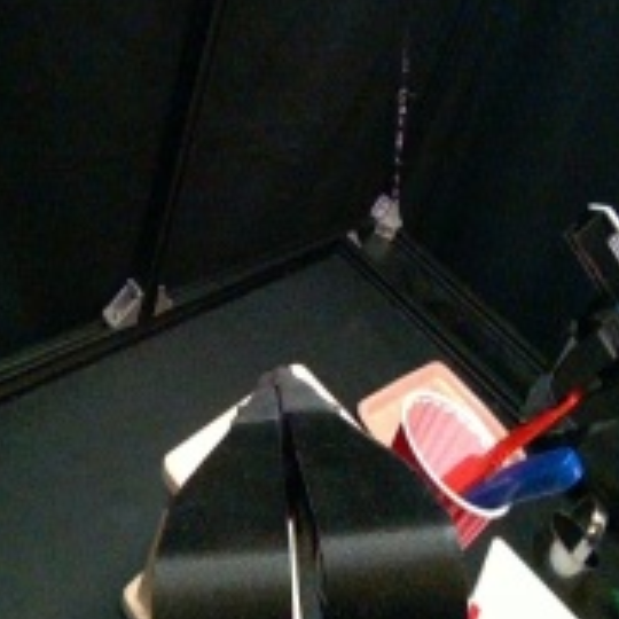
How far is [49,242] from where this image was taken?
1.243ft

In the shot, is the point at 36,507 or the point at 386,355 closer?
the point at 36,507

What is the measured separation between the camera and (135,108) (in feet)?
1.278

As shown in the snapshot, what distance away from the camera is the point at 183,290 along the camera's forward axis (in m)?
0.547

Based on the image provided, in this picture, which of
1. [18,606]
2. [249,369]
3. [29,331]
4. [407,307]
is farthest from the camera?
[407,307]

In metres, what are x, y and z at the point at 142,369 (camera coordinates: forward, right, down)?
(0.472, -0.152, 0.041)

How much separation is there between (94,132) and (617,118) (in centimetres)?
74.2

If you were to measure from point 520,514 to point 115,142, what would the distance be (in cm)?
50.5

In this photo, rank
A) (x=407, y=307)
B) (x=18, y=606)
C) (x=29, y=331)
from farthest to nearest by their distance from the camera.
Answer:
(x=407, y=307)
(x=29, y=331)
(x=18, y=606)

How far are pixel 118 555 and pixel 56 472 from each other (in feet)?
0.217

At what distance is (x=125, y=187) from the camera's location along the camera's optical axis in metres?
0.417

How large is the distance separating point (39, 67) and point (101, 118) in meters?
0.059

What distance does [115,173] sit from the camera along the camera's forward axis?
402mm

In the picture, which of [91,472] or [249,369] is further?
[249,369]

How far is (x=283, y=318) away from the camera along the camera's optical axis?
0.630 meters

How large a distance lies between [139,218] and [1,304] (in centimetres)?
12.4

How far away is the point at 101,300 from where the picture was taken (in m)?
0.455

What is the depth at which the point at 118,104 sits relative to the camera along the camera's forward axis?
0.374 metres

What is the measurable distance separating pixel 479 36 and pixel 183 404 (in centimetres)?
69.1

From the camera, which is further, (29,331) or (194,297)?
(194,297)

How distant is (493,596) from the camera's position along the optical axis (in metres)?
0.490

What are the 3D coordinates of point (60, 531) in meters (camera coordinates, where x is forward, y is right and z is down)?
(0.343, -0.169, 0.113)

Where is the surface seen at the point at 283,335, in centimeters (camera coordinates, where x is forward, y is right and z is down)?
(60.6, -3.0, 2.2)
